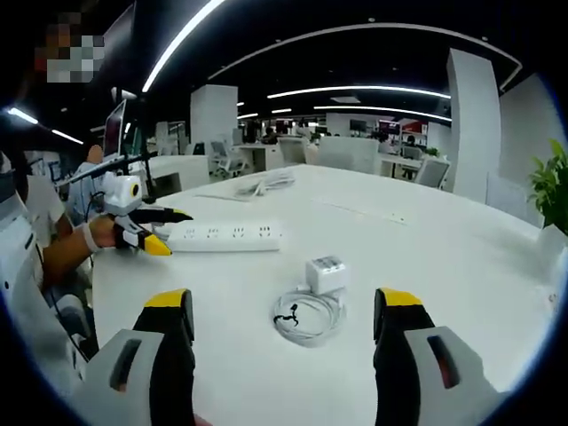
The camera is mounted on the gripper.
<question>distance from pixel <310, 161> to pixel <213, 314>, in m? Tell me briefly.</question>
<answer>They're about 1.98 m apart.</answer>
<question>What distance separates pixel <134, 227> from pixel <202, 83>, in m? Tell me briefly.</question>
<answer>Best guess: 5.58 m.</answer>
<question>From this vantage point, how far off is pixel <167, 165>, in m? Tell me briefly.</question>
<answer>Pixel <167, 165> sits about 1.80 m away.</answer>
<question>Need the camera-distance difference: pixel <310, 161> minus pixel <213, 314>. Answer in m. Tell me briefly.</question>
<answer>1.82 m behind.</answer>
<question>What is the depth value of pixel <280, 97>, in m? Tell me briefly.</question>
<answer>Roughly 4.76 m.</answer>
<question>Which is farther out, pixel <134, 227> or pixel <213, 86>? Tell me briefly.</question>
<answer>That's pixel <213, 86>.</answer>
<question>Using depth, how far is pixel <213, 86> from pixel <167, 165>, in m? Tell me briefly.</question>
<answer>Looks like 3.77 m.</answer>
